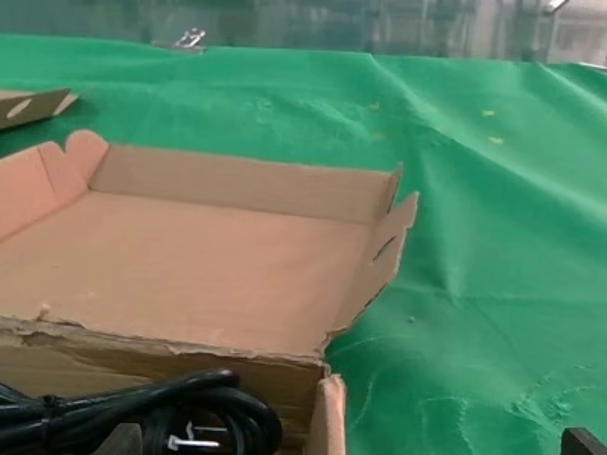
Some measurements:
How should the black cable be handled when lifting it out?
Grip the bundled coil firmly and lift it slowly so it doesn't snag on the cardboard.
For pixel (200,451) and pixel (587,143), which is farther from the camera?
Pixel (587,143)
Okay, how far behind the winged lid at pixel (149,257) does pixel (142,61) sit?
32.3 centimeters
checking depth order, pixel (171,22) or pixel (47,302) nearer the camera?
Pixel (47,302)
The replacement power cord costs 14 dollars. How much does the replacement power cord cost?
14 dollars
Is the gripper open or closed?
The gripper looks open, with its dark tips far apart at the bottom edge of the photo.
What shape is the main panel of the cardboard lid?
Roughly rectangular
